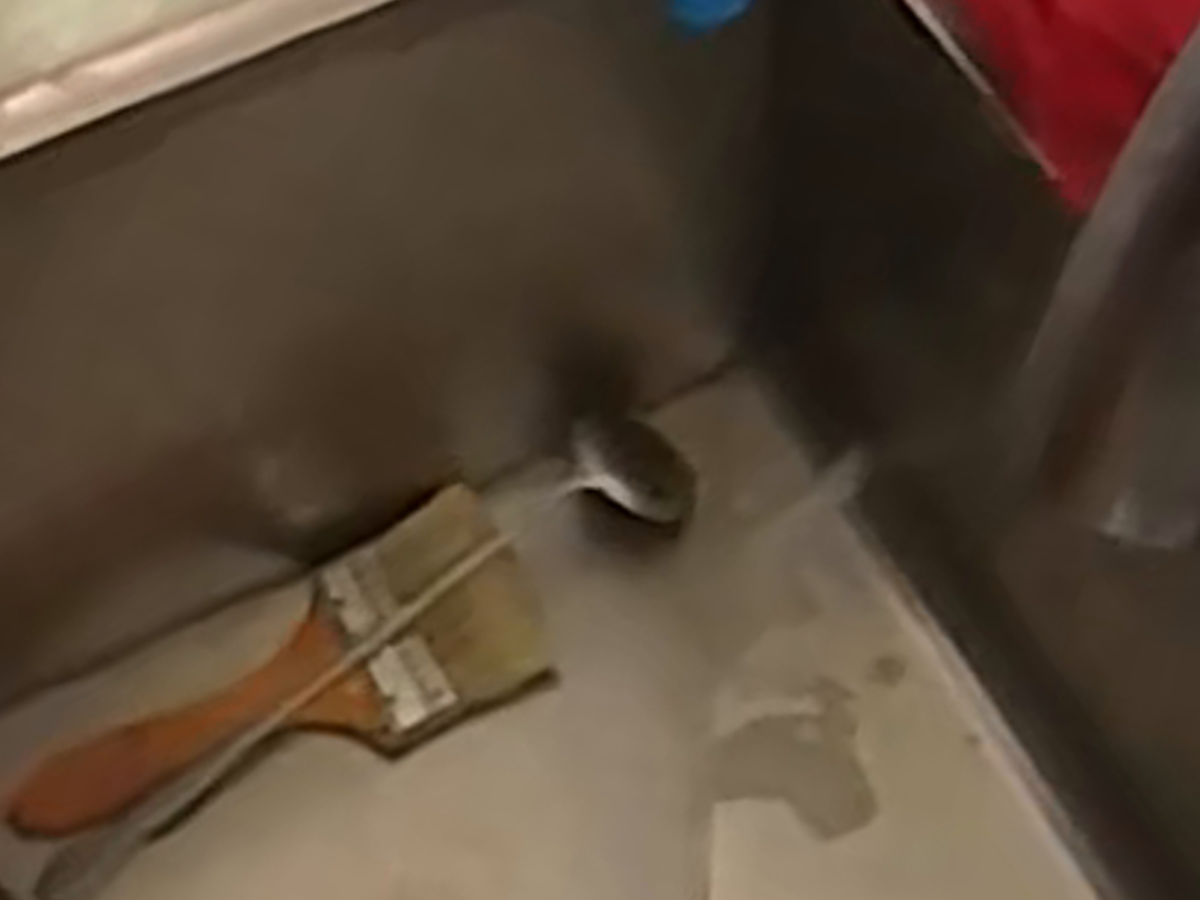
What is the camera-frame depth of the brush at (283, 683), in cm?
69.7
